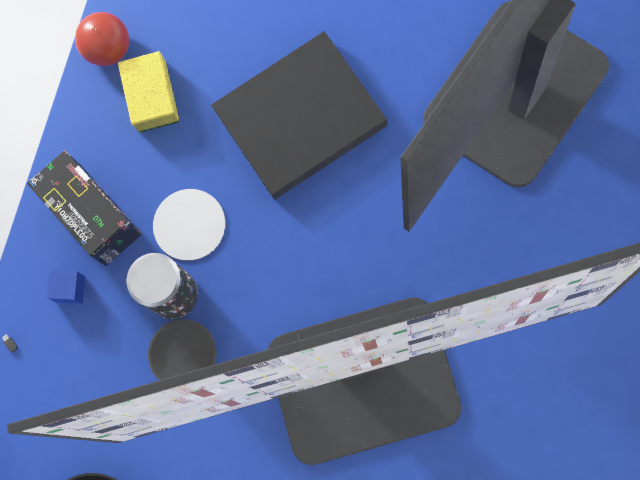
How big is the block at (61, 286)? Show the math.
Real size: about 4.5 cm
Endpoints: (48, 286), (83, 287)
Apparent size = sqrt((83 - 48)^2 + (287 - 286)^2) = 35 px
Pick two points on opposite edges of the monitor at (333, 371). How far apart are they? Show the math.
Real size: about 16.7 cm
Endpoints: (320, 324), (356, 452)
Apparent size = sqrt((356 - 320)^2 + (452 - 324)^2) = 133 px
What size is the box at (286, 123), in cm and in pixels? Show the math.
Real size: about 18.2 cm
Endpoints: (242, 152), (357, 77)
Apparent size = sqrt((357 - 242)^2 + (152 - 77)^2) = 137 px
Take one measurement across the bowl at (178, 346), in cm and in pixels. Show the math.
Real size: about 8.5 cm
Endpoints: (148, 355), (212, 337)
Apparent size = sqrt((212 - 148)^2 + (355 - 337)^2) = 66 px
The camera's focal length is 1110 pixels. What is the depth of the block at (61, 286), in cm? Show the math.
Distance = focal length * real size / apparent size = 1110 * 4.5 / 35 = 142.7 cm
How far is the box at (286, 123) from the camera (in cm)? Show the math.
Distance = focal length * real size / apparent size = 1110 * 18.2 / 137 = 147.5 cm
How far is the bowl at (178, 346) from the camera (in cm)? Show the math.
Distance = focal length * real size / apparent size = 1110 * 8.5 / 66 = 143.0 cm
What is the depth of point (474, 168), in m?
1.463
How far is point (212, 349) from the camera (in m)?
1.430
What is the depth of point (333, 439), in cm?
139.7
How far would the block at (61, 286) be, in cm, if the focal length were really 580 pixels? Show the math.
Distance = focal length * real size / apparent size = 580 * 4.5 / 35 = 74.6 cm
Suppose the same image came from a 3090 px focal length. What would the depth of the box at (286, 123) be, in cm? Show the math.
Distance = focal length * real size / apparent size = 3090 * 18.2 / 137 = 410.5 cm
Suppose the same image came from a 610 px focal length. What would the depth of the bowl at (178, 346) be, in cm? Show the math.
Distance = focal length * real size / apparent size = 610 * 8.5 / 66 = 78.6 cm
